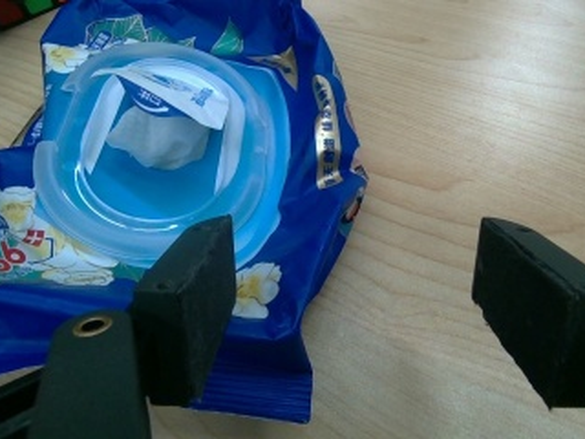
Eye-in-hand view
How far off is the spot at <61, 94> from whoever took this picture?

approximately 159mm

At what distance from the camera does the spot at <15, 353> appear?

approximately 99mm

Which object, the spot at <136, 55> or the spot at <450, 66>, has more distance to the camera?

the spot at <450, 66>

